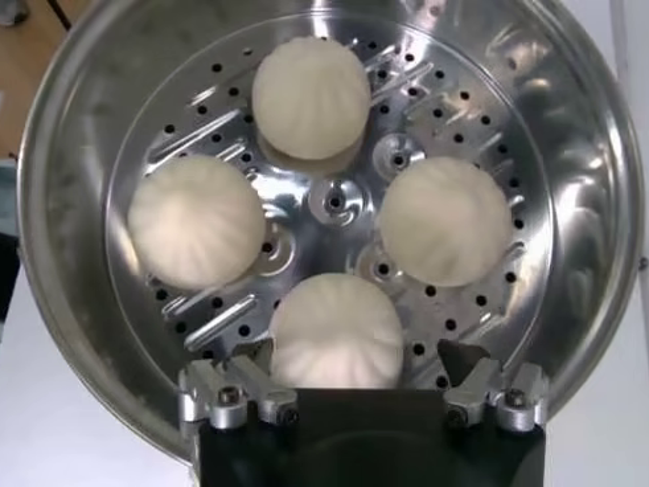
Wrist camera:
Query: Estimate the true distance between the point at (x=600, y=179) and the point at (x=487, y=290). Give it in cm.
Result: About 8.6 centimetres apart.
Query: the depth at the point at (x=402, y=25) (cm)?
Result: I'd say 29.6 centimetres.
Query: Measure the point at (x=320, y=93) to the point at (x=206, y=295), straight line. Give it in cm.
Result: Estimated: 13.7 centimetres.
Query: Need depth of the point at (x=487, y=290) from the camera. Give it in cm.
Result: That's 25.6 centimetres.
